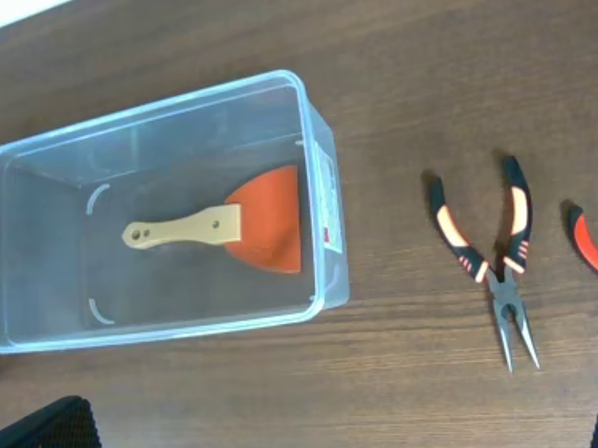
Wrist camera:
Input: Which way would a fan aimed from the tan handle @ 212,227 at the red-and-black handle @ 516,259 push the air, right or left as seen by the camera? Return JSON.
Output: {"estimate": "right"}
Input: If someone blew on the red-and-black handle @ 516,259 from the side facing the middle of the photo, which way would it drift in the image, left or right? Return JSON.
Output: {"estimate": "right"}
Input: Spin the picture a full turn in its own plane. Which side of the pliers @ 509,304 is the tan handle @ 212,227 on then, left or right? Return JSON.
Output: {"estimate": "left"}
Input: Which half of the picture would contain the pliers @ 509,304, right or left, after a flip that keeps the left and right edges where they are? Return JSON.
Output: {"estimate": "right"}
